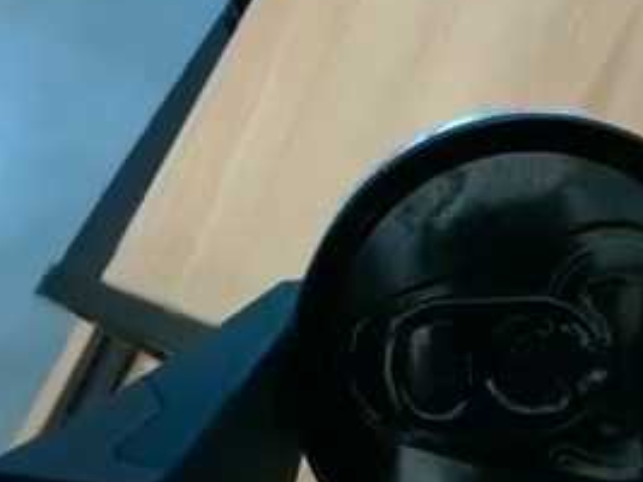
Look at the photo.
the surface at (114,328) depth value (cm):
24
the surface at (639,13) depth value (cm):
29
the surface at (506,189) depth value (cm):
9
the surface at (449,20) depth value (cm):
30
